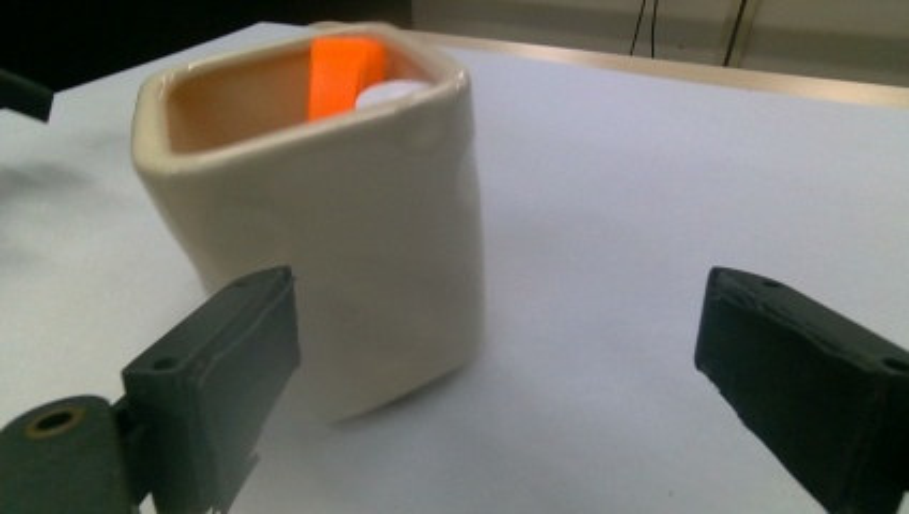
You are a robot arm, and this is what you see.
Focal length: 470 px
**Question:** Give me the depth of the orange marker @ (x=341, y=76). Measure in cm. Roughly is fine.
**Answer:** approx. 15 cm

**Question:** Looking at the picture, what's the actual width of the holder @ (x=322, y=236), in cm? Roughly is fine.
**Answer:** approx. 7 cm

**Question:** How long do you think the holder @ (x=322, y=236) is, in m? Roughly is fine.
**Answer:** approx. 0.13 m

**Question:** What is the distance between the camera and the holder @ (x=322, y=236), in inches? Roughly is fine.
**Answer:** approx. 4 in

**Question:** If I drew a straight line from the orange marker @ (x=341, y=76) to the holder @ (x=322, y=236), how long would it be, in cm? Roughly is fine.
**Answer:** approx. 6 cm

